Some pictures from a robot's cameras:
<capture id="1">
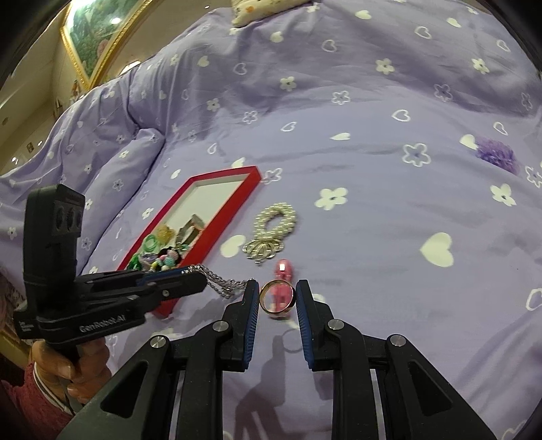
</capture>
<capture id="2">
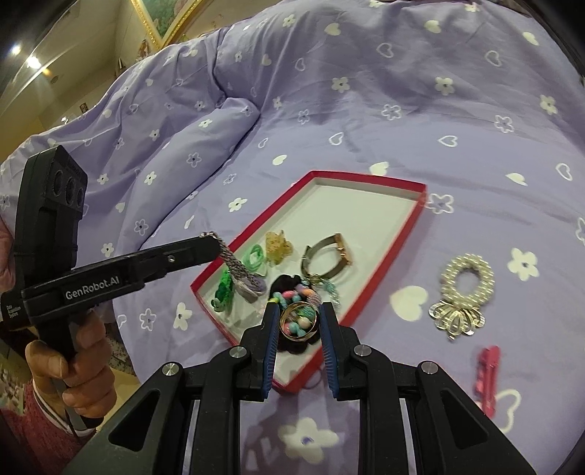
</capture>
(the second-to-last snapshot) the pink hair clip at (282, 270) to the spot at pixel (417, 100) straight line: 43.2 cm
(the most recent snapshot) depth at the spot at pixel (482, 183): 22.6 cm
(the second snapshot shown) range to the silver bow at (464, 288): 16.8 cm
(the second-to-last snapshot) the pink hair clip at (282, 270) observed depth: 20.4 cm
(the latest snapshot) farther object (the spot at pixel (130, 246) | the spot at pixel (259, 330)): The spot at pixel (130, 246)
